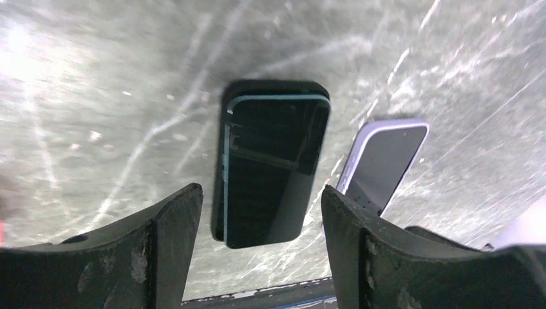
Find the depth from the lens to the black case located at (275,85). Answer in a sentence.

The camera is separated from the black case located at (275,85) by 17.6 cm.

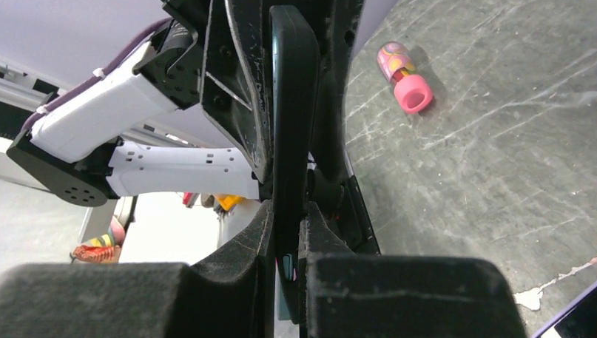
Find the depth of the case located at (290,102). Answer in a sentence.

The camera is separated from the case located at (290,102) by 9.9 cm.

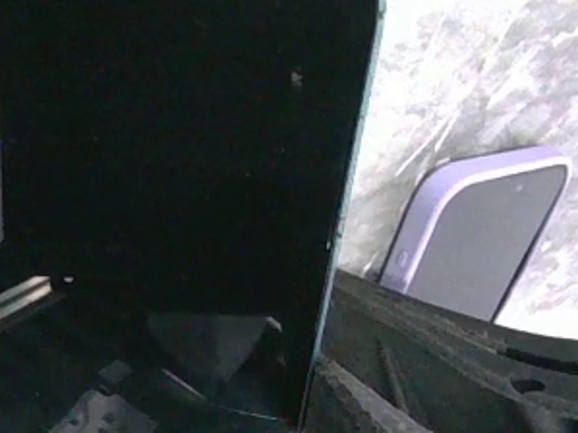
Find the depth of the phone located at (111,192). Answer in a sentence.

The camera is separated from the phone located at (111,192) by 12.5 cm.

